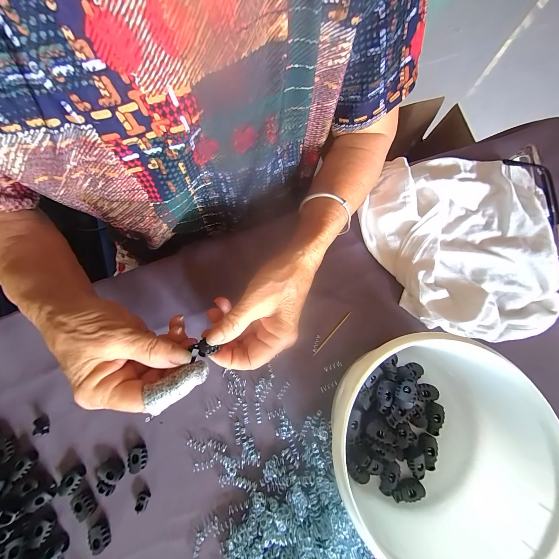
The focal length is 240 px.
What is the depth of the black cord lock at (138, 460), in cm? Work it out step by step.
Edge pixels: (137, 443), (137, 473)
True size ≈ 2.8 cm
Apparent size = 473 - 443 = 30 px
Depth = focal length · true size / apparent size = 240 · 2.8 / 30 = 22.4 cm
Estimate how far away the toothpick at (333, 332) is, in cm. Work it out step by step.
Edge pixels: (350, 313), (313, 354)
True size ≈ 6.1 cm
Apparent size = √((350 - 313)² + (354 - 313)²) = 55 px
Depth = focal length · true size / apparent size = 240 · 6.1 / 55 = 26.6 cm
